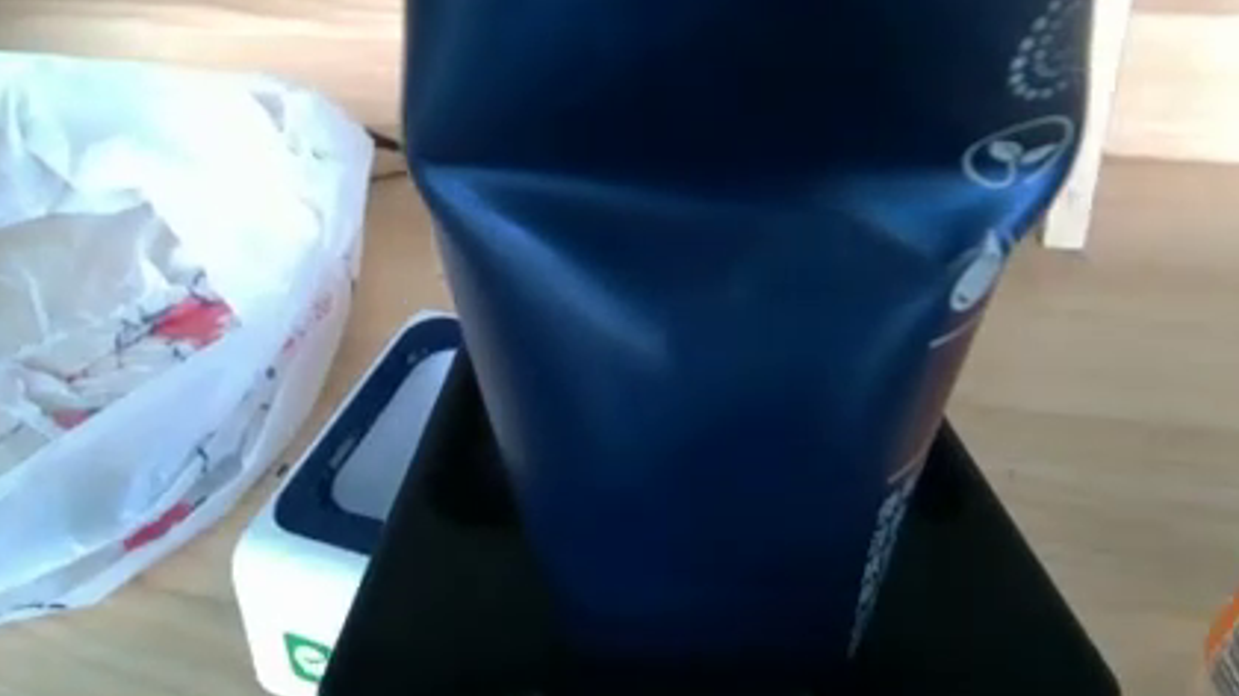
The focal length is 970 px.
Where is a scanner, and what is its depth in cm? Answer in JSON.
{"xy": [346, 520], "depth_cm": 26.3}
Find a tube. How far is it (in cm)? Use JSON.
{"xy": [744, 181], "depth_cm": 5.0}
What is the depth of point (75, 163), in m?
0.504
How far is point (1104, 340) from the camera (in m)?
0.394
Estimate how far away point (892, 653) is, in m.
0.070
